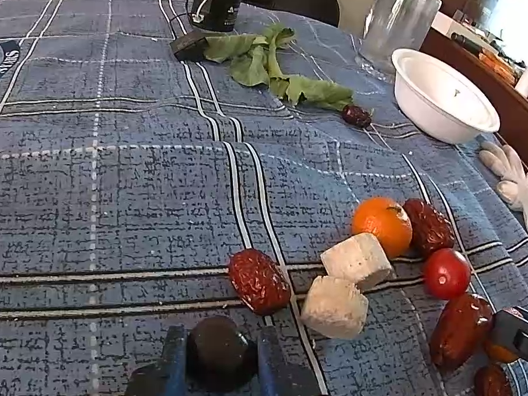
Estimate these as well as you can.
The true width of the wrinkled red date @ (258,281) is 2 centimeters.
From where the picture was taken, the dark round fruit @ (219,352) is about 12 centimeters away.
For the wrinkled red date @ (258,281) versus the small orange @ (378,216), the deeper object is the small orange.
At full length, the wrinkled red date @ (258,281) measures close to 3 centimeters.
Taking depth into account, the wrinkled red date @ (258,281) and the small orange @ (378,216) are 8 centimeters apart.
